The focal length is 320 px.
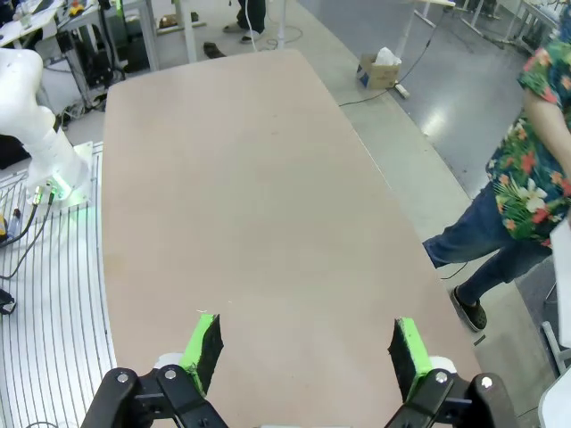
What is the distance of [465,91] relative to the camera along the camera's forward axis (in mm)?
2513

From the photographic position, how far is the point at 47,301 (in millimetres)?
618

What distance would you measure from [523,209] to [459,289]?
0.891 m

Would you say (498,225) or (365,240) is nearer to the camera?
(365,240)

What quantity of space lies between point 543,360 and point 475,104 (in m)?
2.202

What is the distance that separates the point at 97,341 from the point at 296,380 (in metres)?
0.452

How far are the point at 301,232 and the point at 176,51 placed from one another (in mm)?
2766

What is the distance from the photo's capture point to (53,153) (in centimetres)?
66.1

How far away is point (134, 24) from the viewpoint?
2.355 meters

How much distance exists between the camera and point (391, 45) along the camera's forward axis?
279.9 cm

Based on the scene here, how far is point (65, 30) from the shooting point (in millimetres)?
1484

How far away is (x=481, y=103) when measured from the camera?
2.440 meters

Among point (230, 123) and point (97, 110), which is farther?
point (97, 110)

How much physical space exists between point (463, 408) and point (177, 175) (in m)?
0.661

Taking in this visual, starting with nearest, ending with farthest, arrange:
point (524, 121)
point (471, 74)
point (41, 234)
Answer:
point (524, 121), point (41, 234), point (471, 74)

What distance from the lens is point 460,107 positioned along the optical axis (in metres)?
2.360

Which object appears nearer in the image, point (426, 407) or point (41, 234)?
point (426, 407)

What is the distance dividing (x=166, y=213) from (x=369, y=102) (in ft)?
6.848

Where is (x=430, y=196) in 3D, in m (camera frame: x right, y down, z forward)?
(0.895, -0.174, 1.835)

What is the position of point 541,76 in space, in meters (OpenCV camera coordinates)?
(0.497, -0.289, 0.430)

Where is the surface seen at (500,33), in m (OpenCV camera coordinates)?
(3.395, -3.018, 3.565)

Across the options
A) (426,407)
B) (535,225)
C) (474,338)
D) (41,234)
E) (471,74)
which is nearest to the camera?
(426,407)

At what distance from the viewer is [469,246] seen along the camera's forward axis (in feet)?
3.058
